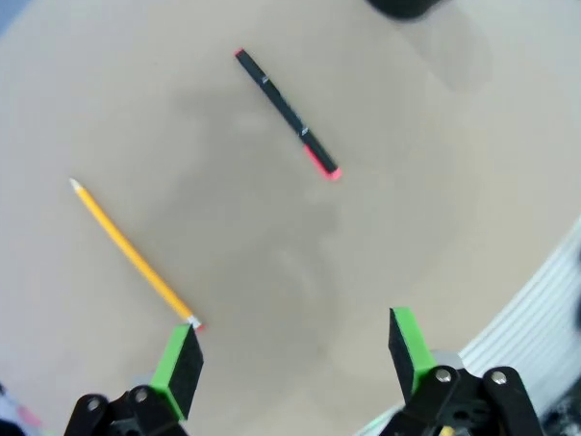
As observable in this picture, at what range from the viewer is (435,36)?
0.945 ft

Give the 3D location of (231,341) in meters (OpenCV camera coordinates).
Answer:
(-0.058, 0.119, 0.322)

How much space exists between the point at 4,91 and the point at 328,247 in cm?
35.6

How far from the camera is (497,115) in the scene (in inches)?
12.30

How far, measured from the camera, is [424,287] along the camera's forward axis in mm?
339

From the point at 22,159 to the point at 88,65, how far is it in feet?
0.357

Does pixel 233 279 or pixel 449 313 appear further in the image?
pixel 449 313

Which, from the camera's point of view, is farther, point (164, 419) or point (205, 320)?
point (205, 320)

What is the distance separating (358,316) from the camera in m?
0.335

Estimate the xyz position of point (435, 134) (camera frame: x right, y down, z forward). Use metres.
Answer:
(0.138, -0.080, 0.308)

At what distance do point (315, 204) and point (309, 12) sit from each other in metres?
0.172

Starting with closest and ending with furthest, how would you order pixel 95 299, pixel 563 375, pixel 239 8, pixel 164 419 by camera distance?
pixel 164 419 → pixel 239 8 → pixel 95 299 → pixel 563 375

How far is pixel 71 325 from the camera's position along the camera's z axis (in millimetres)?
296

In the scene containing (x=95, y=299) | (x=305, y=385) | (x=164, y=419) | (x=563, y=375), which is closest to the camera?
(x=164, y=419)

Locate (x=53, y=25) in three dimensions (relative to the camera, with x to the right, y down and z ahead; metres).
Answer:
(-0.222, -0.183, 0.238)

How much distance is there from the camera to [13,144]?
0.254 meters

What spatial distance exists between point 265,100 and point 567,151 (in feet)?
1.220

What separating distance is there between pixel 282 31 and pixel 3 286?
37.9cm

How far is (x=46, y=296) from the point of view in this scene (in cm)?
28.7

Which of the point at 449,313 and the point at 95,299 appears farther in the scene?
the point at 449,313

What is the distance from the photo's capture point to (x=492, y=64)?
0.986 feet

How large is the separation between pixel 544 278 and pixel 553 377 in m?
0.323

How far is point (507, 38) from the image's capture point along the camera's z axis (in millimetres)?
296
